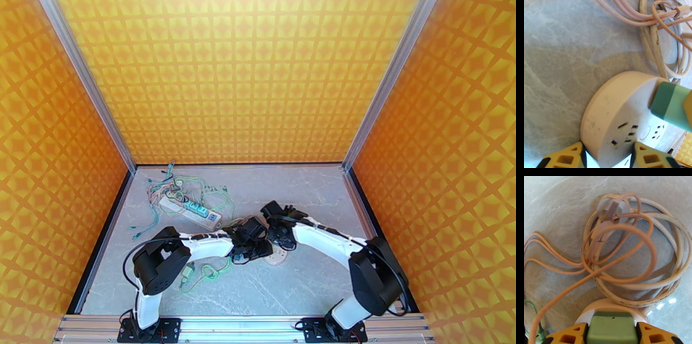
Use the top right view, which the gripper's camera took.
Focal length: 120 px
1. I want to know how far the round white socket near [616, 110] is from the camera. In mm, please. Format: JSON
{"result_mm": 64}
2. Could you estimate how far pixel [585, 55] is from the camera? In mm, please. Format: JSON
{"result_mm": 73}
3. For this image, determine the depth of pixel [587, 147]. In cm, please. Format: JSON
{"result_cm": 7.6}
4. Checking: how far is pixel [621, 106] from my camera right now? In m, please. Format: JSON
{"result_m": 0.065}
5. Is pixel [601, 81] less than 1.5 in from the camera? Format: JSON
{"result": false}
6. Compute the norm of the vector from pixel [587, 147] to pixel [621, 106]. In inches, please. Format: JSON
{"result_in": 1.7}
